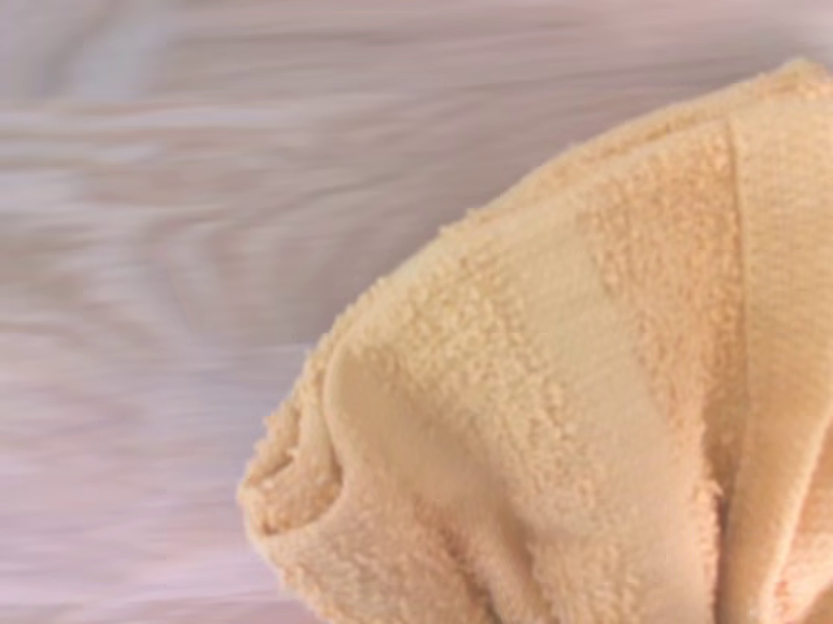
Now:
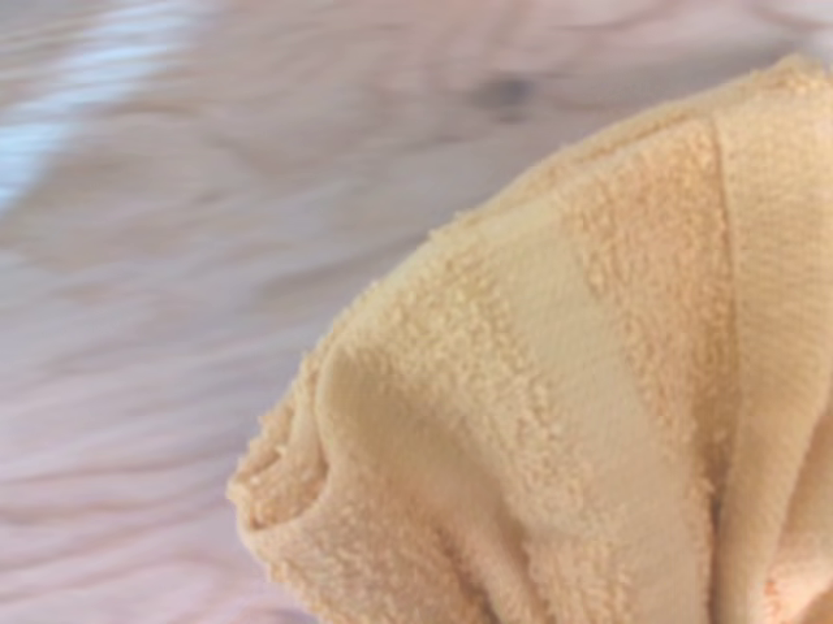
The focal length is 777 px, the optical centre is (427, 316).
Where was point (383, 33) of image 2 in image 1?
out of view
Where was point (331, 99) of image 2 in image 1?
out of view
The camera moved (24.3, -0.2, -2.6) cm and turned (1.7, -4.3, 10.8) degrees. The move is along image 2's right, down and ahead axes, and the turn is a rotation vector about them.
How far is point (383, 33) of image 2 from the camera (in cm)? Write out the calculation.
In image 1: out of view, so can't triangulate
Depth ≈ 16.8 cm
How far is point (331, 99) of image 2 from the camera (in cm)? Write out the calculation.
In image 1: out of view, so can't triangulate
Depth ≈ 16.8 cm
